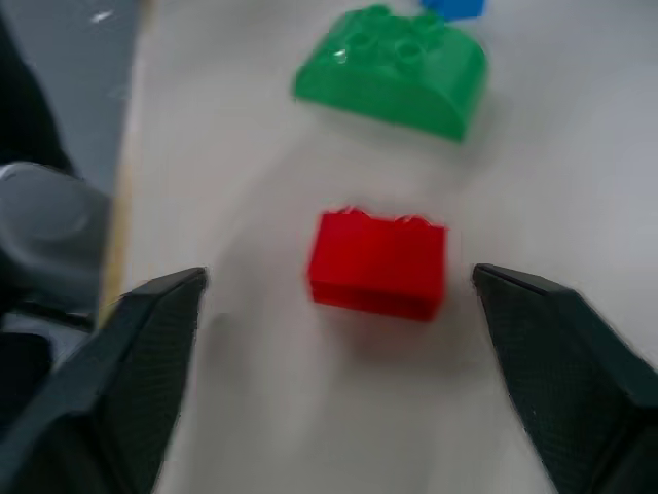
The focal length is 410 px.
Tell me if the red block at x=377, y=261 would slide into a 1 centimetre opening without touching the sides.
No.
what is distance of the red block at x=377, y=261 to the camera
Roughly 9.3 centimetres from the viewpoint.
